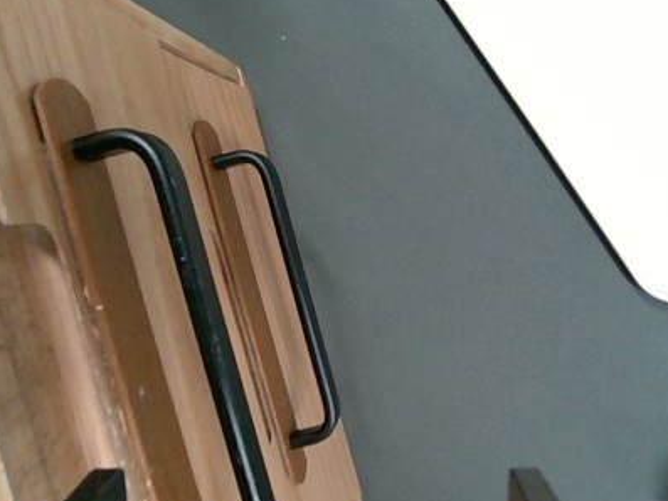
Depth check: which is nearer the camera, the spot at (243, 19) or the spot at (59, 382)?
the spot at (59, 382)
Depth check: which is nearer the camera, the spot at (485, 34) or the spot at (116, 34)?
the spot at (116, 34)
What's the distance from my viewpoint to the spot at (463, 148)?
17.9 inches
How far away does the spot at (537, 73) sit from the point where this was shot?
17.3 inches
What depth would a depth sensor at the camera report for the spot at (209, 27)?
18.8 inches
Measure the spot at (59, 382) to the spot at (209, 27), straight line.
14.2 inches
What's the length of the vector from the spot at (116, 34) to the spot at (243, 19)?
8.4 inches
